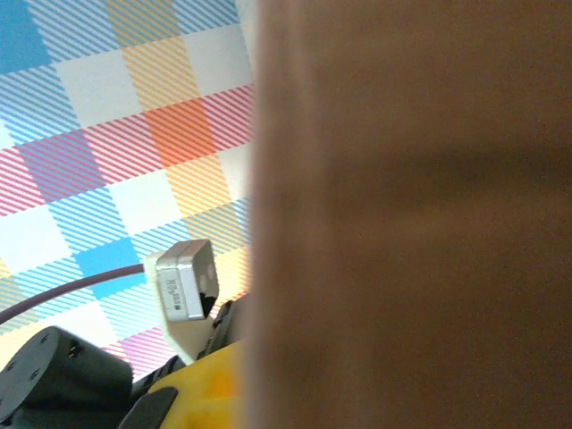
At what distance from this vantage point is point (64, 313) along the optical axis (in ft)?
1.849

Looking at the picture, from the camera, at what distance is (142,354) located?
624 mm

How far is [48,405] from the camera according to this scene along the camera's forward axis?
188mm

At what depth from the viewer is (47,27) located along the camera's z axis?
454mm

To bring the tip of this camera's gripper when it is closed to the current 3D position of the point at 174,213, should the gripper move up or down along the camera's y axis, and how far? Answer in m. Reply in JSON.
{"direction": "up", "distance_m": 0.039}

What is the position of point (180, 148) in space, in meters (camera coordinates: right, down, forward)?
(-0.158, -0.105, 0.549)

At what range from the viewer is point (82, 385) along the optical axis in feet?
0.655

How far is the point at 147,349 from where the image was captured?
24.60 inches

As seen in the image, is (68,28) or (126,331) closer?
(68,28)

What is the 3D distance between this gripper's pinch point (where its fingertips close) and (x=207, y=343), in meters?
0.161

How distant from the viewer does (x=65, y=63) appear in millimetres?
471

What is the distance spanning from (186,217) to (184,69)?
230 mm

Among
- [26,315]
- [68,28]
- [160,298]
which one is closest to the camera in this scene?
[160,298]

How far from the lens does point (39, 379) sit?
186 mm

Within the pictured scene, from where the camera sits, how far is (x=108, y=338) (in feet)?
1.955

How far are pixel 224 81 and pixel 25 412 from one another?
476 millimetres

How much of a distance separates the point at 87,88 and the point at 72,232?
21.6 cm

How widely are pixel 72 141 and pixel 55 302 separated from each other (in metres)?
0.258

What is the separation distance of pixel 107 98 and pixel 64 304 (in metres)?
0.332

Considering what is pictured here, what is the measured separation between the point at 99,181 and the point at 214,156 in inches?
6.97

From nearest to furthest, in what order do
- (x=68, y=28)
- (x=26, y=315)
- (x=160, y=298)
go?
(x=160, y=298) < (x=68, y=28) < (x=26, y=315)

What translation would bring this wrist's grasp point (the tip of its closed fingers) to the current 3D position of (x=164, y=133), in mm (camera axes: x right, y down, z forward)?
(-180, -161, 442)

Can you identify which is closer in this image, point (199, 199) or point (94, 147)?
point (94, 147)

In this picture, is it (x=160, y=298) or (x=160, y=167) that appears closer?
(x=160, y=298)

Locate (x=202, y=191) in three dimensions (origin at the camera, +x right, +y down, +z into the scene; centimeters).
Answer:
(-13.1, -4.0, 57.9)

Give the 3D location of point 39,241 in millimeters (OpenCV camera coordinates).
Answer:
(-364, 39, 523)
